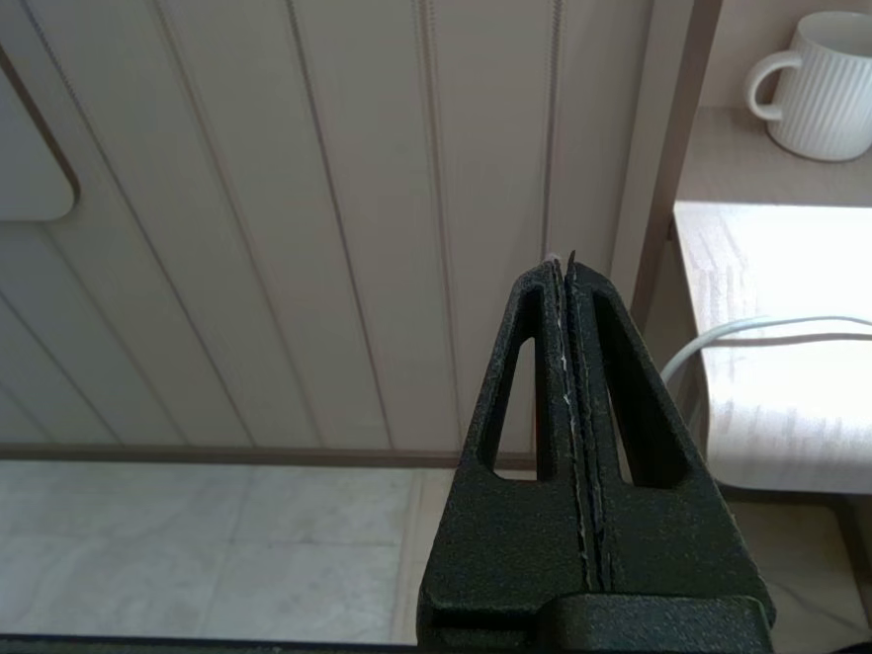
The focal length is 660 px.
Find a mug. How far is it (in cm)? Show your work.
Position in the image: (844, 62)
Edges: (791, 150), (855, 13)
Size in pixels = √((855 − 791)² + (150 − 13)²) = 151 px
Actual size ≈ 13.2 cm
Depth = focal length × actual size ÷ size in pixels = 660 × 13.2 ÷ 151 = 57.7 cm
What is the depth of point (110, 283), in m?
0.934
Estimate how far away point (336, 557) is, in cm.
114.9
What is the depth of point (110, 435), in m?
1.240
